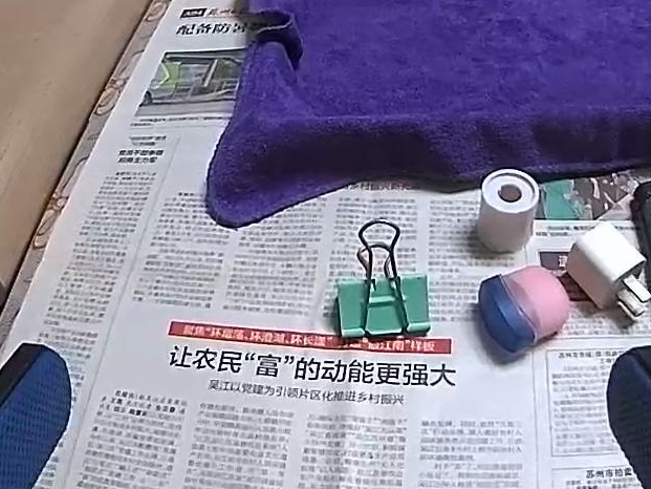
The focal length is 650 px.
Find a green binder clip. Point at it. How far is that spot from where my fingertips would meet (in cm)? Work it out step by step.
Where the fingertips would meet: pixel (338, 336), depth: about 13.1 cm
Green binder clip: pixel (381, 294), depth: about 28.7 cm
Ahead = object depth - fingertip depth = 28.7 - 13.1 = 15.6 cm
Right of the fingertips: about 1.9 cm
Down from the fingertips: about 2.2 cm
Distance = sqrt(ahead^2 + right^2 + down^2) = sqrt(15.6^2 + 1.9^2 + 2.2^2) = 15.9 cm
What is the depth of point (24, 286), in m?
0.324
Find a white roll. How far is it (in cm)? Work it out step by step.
Pixel: (505, 209)
Opposite edges: (504, 253), (512, 169)
Size in pixels = sqrt((512 - 504)^2 + (253 - 169)^2) = 84 px
Real size: about 4.1 cm
Depth = focal length * real size / size in pixels = 650 * 4.1 / 84 = 31.7 cm
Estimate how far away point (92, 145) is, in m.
0.399
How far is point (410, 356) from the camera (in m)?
0.281
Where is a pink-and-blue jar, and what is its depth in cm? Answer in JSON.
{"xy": [520, 314], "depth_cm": 26.8}
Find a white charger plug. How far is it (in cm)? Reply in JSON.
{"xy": [608, 269], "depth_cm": 27.1}
